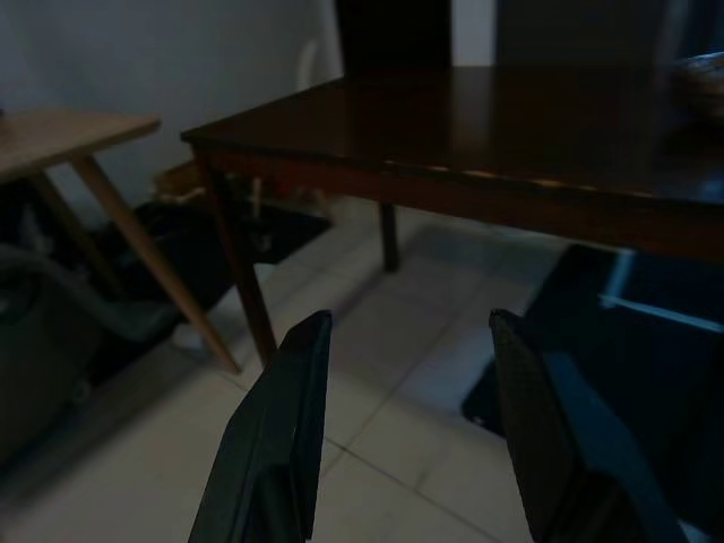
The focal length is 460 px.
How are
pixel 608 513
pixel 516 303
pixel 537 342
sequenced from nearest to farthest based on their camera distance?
pixel 608 513, pixel 537 342, pixel 516 303

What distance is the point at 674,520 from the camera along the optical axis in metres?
0.061

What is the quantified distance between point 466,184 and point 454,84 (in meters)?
0.480

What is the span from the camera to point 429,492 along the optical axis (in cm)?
89.0

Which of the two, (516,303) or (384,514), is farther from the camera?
(516,303)

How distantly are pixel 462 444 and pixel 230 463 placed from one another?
0.995 meters

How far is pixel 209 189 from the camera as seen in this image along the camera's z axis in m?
0.900

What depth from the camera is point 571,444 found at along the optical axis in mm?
69

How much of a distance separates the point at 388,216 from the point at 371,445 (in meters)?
0.696

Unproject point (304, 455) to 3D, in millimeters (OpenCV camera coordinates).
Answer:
(-9, 31, 74)

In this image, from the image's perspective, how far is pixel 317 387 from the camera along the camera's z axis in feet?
0.279

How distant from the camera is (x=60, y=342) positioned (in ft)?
3.404

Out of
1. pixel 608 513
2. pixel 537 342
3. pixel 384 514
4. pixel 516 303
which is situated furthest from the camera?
pixel 516 303

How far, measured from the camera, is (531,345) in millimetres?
88

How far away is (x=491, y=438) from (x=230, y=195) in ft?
2.441

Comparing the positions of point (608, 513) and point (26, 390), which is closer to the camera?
point (608, 513)

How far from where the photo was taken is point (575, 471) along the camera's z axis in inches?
2.67

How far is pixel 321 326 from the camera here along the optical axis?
0.319 ft

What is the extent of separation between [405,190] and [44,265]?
0.939m

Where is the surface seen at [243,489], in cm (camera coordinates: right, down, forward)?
(-1.6, 3.1, 6.3)

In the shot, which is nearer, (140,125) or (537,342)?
(537,342)

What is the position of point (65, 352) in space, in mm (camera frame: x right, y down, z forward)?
(-689, 199, 1049)

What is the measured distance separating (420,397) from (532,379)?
41.20 inches
